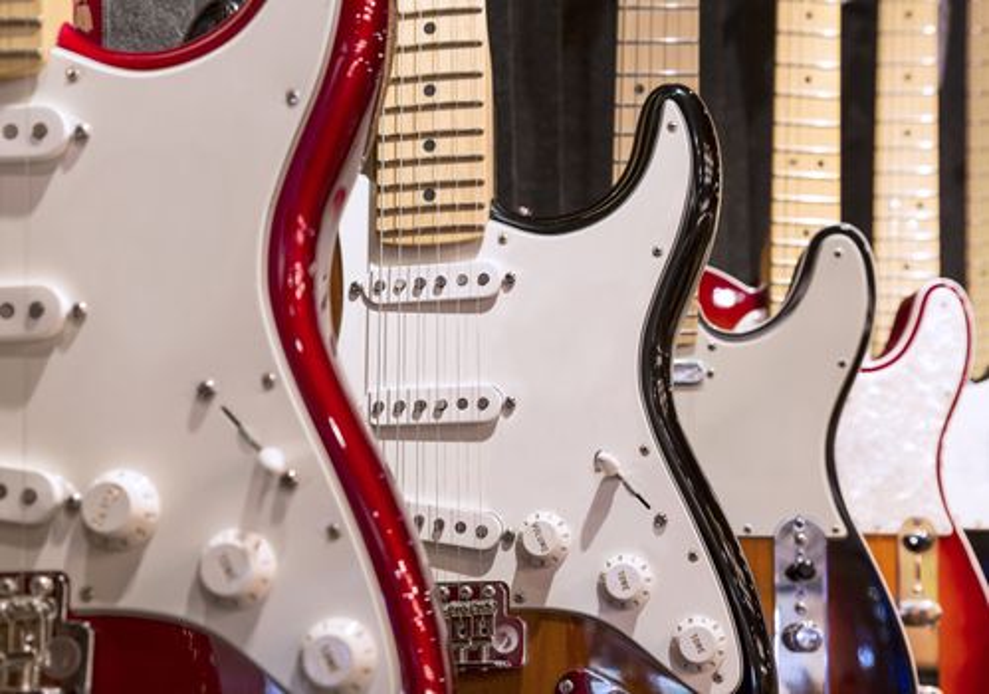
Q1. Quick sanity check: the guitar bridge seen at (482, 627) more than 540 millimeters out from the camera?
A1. yes

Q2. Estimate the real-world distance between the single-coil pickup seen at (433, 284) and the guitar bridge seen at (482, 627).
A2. about 170 millimeters

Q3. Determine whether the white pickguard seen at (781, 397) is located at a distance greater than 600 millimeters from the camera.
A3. yes

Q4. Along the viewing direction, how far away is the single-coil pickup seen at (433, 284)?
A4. about 1119 millimeters

